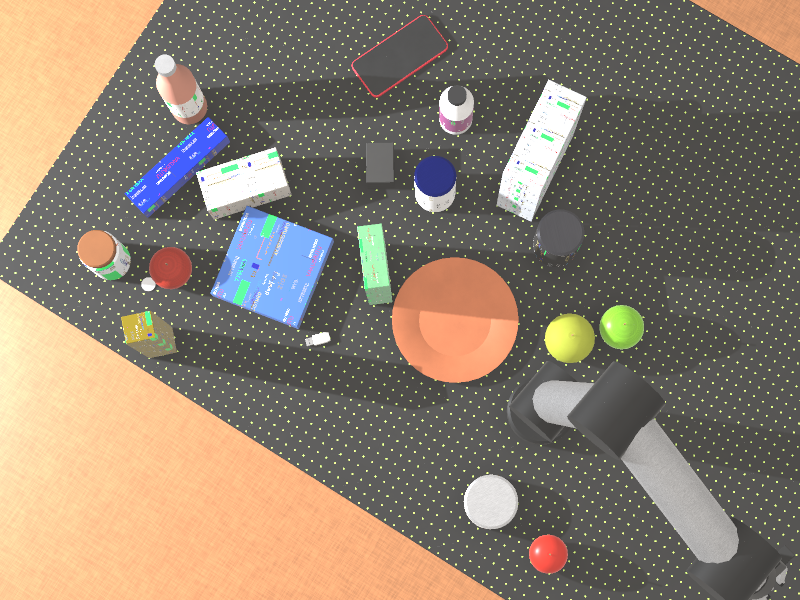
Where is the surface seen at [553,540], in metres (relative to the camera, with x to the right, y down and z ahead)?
(0.238, 0.374, 2.305)

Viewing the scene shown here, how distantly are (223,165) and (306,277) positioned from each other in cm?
22.4

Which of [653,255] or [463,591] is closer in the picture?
[653,255]

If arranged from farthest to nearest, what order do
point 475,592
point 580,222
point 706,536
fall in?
1. point 475,592
2. point 580,222
3. point 706,536

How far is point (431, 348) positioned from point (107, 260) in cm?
53.3

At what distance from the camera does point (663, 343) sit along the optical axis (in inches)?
94.33

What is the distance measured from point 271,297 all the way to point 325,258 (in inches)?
4.27

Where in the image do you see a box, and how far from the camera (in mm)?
[148, 334], 2228 mm

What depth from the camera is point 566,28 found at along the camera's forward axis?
8.137 ft

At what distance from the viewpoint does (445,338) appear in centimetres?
240.1

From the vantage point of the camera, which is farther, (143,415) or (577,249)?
(143,415)

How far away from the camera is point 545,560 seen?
7.528 feet

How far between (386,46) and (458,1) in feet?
0.476

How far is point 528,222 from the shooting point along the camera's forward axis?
2431 millimetres

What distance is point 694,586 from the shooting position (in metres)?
2.336

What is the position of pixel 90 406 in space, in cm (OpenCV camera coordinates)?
(-66.8, 23.0, 320.6)

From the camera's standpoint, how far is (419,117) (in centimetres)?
246.2

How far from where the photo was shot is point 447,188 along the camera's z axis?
231.8 centimetres
